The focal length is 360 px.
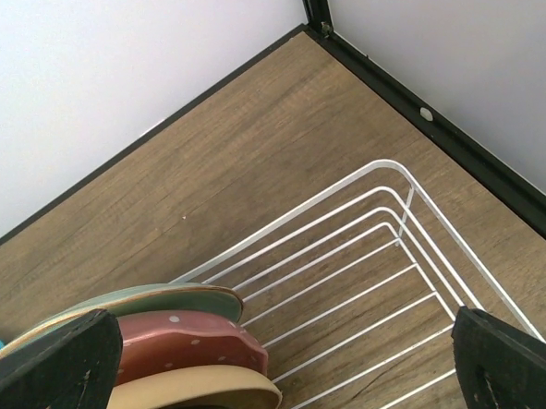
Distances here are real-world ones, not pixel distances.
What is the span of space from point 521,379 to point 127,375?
0.220m

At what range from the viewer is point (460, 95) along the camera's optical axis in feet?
1.350

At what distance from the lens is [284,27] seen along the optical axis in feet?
1.937

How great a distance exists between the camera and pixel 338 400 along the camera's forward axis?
330 mm

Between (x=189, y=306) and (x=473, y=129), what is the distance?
1.252 feet

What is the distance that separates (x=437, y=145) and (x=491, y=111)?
64 millimetres

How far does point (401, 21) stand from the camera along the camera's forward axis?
42.7 cm

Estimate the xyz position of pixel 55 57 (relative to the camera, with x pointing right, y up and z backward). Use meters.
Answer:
(-0.276, 0.187, -0.457)

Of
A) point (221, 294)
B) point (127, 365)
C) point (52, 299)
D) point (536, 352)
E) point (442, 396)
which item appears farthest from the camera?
point (52, 299)

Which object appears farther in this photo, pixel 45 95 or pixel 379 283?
pixel 45 95

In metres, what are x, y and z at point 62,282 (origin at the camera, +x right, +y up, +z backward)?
(-0.291, -0.109, -0.500)

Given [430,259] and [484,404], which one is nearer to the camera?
[484,404]

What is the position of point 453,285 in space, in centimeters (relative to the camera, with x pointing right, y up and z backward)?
(17.2, -7.8, -33.9)

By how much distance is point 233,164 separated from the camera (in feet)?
1.611

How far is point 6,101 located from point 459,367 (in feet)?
1.864

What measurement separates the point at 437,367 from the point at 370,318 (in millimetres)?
71

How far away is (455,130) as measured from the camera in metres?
0.449

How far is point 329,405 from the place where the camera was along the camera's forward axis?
0.331 m

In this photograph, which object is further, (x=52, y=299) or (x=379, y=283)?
(x=52, y=299)

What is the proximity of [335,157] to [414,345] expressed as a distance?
227mm

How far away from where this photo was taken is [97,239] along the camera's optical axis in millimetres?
514

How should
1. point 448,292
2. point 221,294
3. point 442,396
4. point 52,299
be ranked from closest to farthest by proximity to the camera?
point 221,294, point 442,396, point 448,292, point 52,299

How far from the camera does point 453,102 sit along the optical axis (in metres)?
0.431
